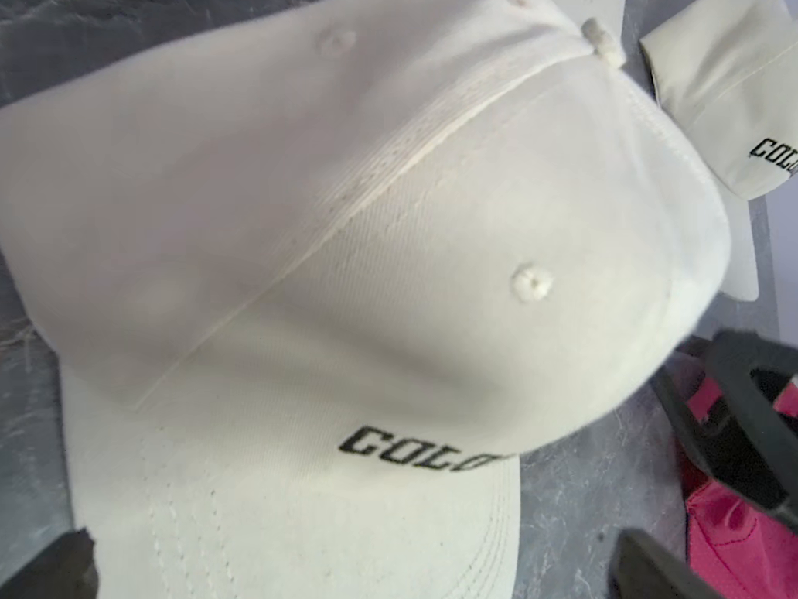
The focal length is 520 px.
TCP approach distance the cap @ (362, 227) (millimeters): 29
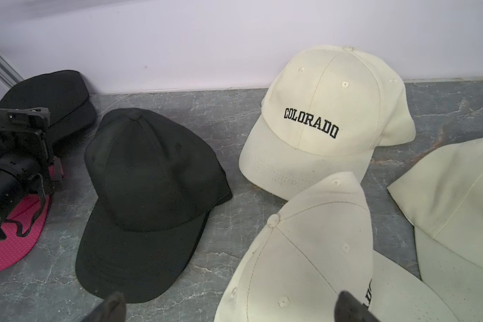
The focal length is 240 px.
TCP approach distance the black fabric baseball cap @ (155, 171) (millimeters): 186
